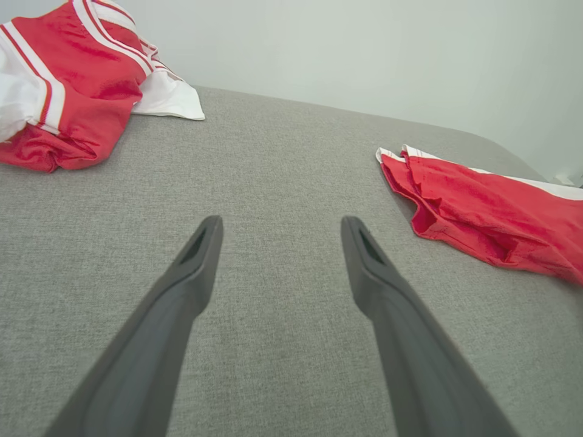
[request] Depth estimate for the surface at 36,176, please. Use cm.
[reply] 19.8 cm
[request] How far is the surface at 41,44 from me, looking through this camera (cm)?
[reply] 23.7 cm
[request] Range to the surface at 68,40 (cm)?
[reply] 24.9 cm
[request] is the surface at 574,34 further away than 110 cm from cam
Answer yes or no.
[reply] no
